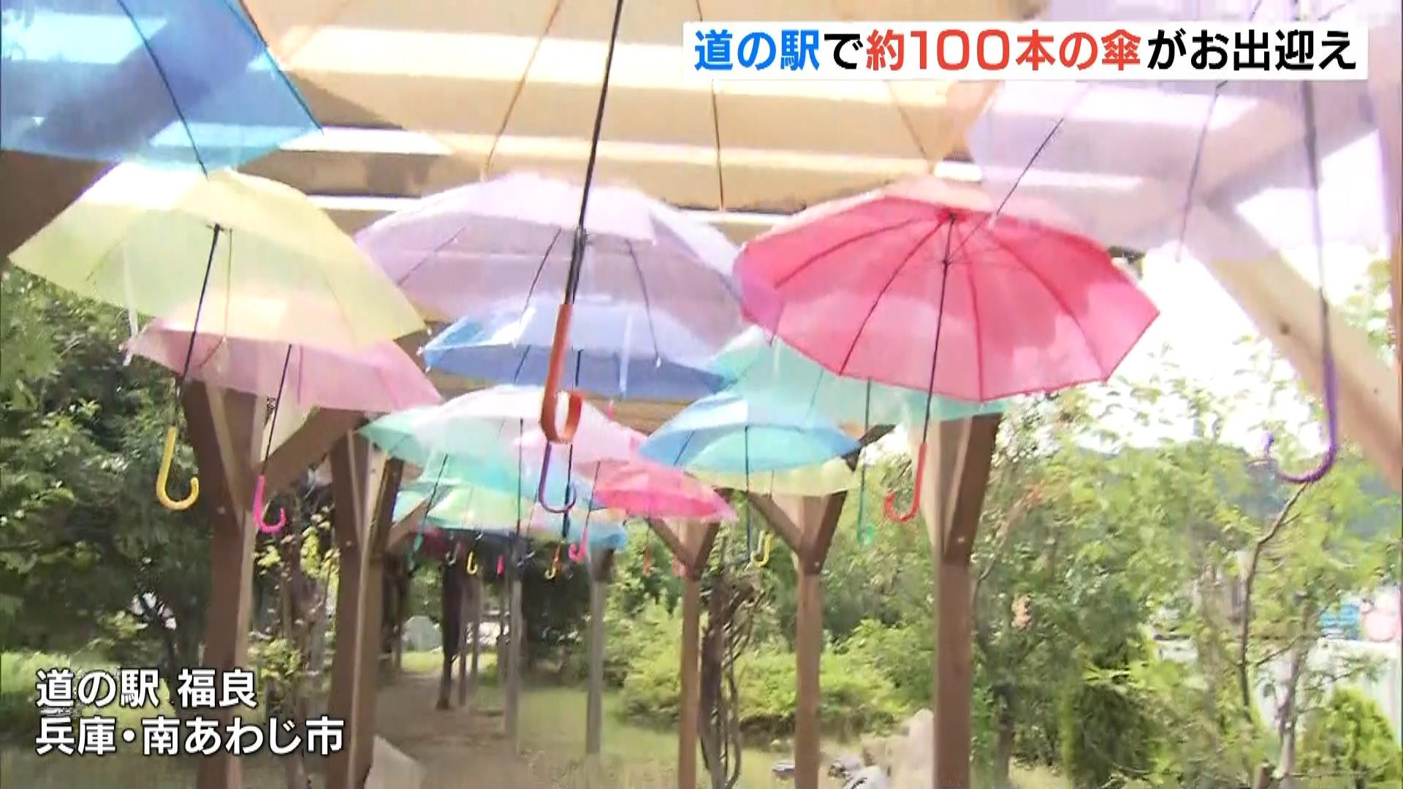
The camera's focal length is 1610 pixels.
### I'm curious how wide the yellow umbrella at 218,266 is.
approximately 0.98 m

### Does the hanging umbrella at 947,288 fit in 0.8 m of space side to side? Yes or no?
no

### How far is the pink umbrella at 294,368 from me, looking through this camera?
approximately 4.79 m

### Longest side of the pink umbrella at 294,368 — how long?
approximately 0.94 m

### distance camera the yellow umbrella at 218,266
approximately 4.18 m

